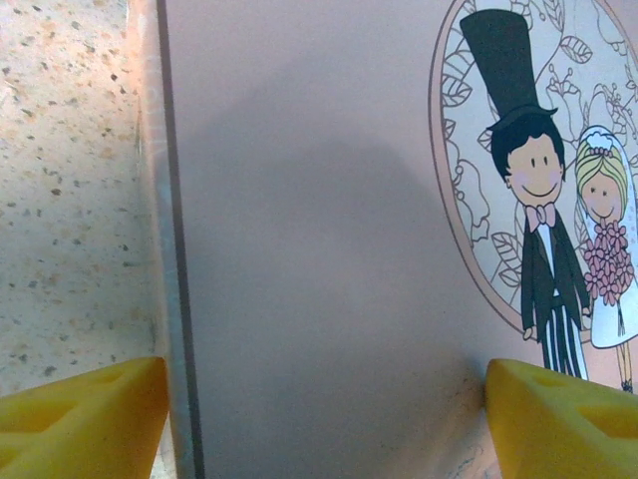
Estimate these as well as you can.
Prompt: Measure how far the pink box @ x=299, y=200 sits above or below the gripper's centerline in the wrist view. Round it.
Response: Up by 4 centimeters.

